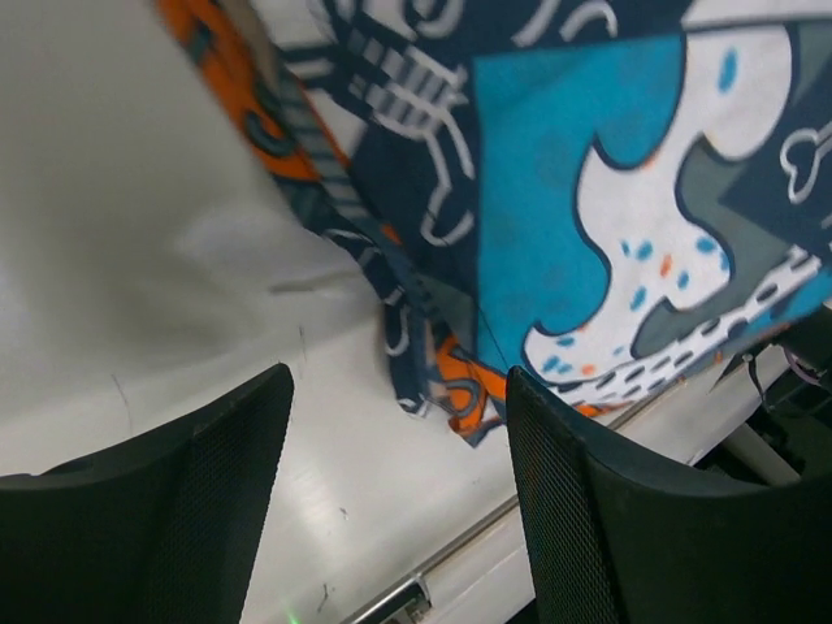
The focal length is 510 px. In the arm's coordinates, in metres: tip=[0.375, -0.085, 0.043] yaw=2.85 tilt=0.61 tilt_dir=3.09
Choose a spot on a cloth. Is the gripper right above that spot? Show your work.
Cloth: pixel (573, 191)
Where the gripper would land: (341, 308)
Offset right in the picture ~ 0.058 m
Offset up in the picture ~ 0.043 m
Picture right, in the arm's axes = (cos(yaw), sin(yaw)) = (cos(2.85), sin(2.85)) = (-0.958, 0.287)
Picture up, in the arm's axes = (-sin(yaw), cos(yaw)) = (-0.287, -0.958)
Move = offset right * picture right + offset up * picture up = 0.058 * (-0.958, 0.287) + 0.043 * (-0.287, -0.958) = (-0.068, -0.025) m
Target = tip + move = (0.375, -0.085) + (-0.068, -0.025) = (0.307, -0.110) m
Distance to move = sqrt((-0.068)**2 + (-0.025)**2) = 0.072 m
Lined up (within 0.02 m)? 0.072 >= 0.02, so no
